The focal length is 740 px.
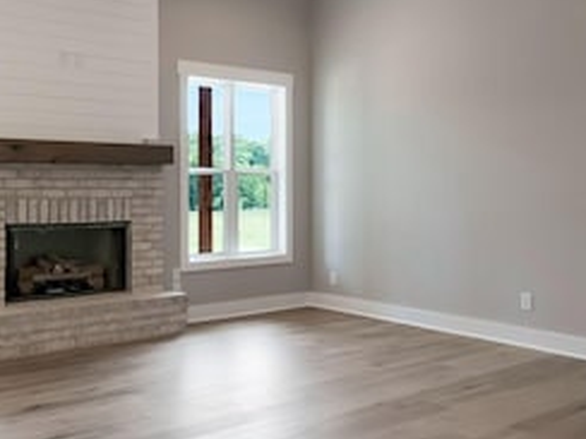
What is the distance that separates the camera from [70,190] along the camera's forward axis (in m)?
5.90

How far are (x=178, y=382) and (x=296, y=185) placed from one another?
10.4 ft

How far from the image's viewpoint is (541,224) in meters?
5.48

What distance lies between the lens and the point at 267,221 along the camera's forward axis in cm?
738

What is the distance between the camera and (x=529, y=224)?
18.2 ft

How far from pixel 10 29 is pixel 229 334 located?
2935 millimetres

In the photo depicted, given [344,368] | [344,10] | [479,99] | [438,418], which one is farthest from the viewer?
[344,10]

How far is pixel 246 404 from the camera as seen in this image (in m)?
4.16

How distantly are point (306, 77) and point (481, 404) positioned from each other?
13.8 feet

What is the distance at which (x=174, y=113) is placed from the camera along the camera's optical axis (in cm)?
654

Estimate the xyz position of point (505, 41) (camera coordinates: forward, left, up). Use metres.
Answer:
(5.68, -1.66, 1.40)

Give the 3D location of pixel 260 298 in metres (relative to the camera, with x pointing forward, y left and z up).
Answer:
(7.15, 0.31, -0.75)

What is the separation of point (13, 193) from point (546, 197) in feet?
13.1

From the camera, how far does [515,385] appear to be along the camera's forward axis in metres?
4.54

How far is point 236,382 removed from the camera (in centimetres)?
462

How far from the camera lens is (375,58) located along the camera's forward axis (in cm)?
676

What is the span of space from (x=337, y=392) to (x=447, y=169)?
2.51 m

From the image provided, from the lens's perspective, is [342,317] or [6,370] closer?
[6,370]

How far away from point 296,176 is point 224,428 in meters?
3.95

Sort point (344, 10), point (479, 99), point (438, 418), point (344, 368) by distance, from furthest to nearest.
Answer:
point (344, 10) > point (479, 99) > point (344, 368) > point (438, 418)

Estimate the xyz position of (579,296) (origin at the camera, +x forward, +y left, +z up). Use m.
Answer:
(5.24, -2.04, -0.54)

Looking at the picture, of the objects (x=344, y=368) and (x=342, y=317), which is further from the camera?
(x=342, y=317)

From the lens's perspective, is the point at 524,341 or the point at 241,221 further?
the point at 241,221
